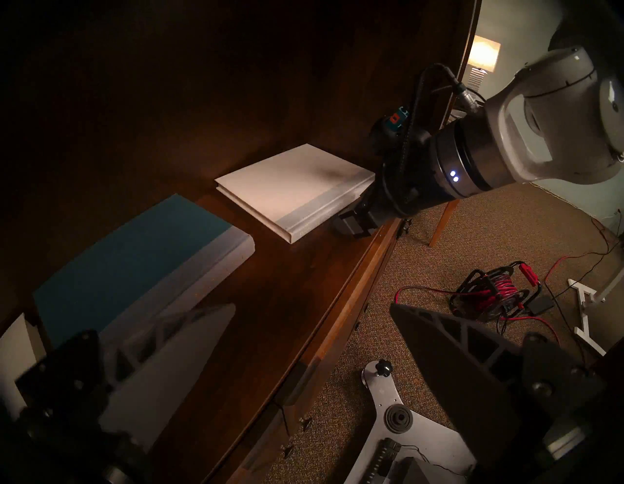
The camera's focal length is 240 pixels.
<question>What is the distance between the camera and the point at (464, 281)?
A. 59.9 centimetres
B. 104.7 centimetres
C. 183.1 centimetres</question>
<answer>B. 104.7 centimetres</answer>
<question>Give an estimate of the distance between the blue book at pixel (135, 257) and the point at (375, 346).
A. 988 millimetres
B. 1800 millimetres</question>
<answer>A. 988 millimetres</answer>
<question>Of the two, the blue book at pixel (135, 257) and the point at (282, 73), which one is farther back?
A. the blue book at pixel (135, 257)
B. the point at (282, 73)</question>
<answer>B. the point at (282, 73)</answer>
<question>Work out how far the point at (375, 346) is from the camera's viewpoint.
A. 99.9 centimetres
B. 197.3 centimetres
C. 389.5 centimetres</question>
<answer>A. 99.9 centimetres</answer>
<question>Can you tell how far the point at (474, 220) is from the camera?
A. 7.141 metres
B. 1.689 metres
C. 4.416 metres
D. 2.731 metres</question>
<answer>B. 1.689 metres</answer>
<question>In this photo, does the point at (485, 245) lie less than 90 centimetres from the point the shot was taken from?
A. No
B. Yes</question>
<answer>A. No</answer>
